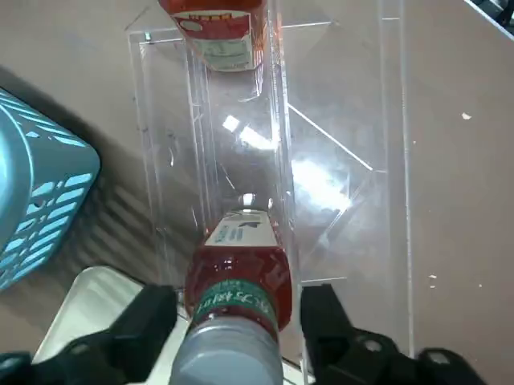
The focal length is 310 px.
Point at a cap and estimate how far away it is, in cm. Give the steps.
Pixel: (227, 350)
Opposite edges: (178, 350), (279, 350)
Size in pixels = 279 - 178 = 101 px
Physical size ~ 3.6 cm
Depth = focal length * physical size / size in pixels = 310 * 3.6 / 101 = 11.0 cm
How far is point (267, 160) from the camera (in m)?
0.369
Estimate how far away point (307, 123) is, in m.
0.364
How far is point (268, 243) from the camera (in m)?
0.189
